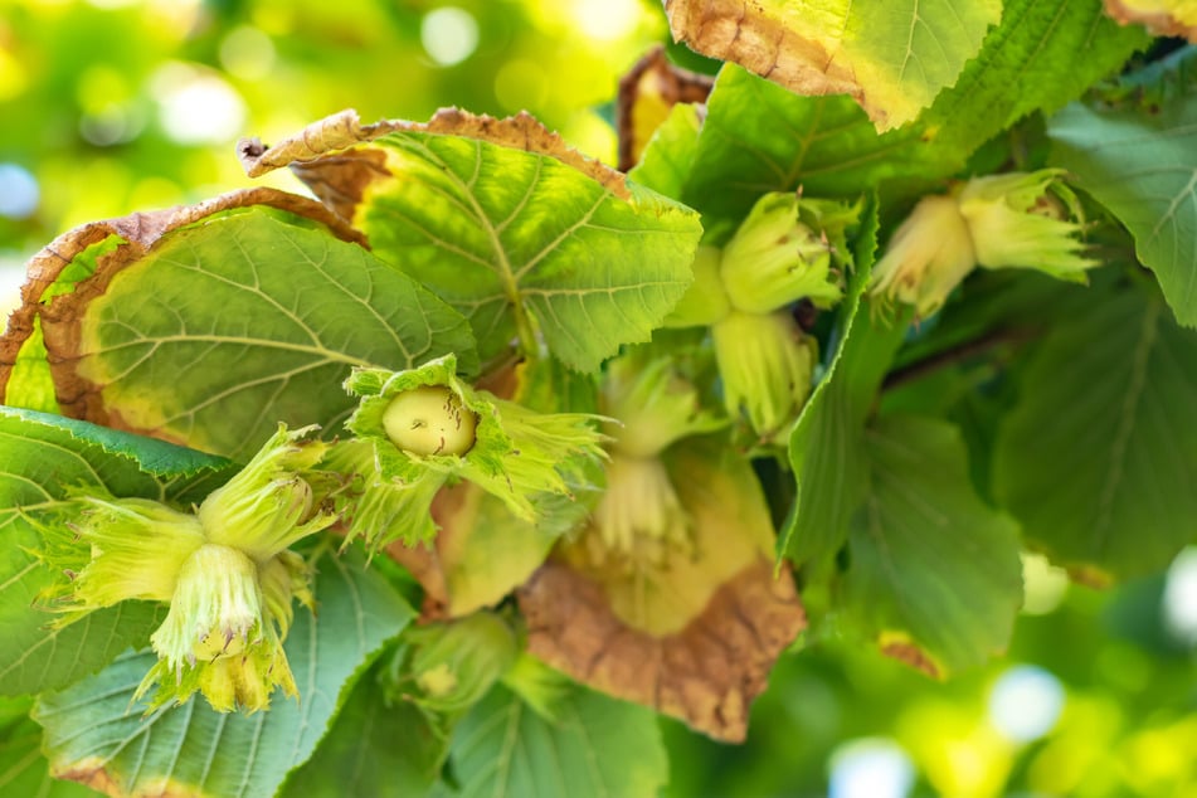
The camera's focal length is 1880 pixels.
Let's figure out how wide the small unripe nut seen at 429,422 is. Report lengths in metres. Leave out the unit.
0.016
If I drew a straight line from the large green leaf seen at 244,332 to the small unripe nut seen at 429,422, how long would it be, in metres? Leave out the unit.
0.054
What's the camera's distance to the small unripe nut seen at 429,422, in metres? Leave out the unit.
0.322
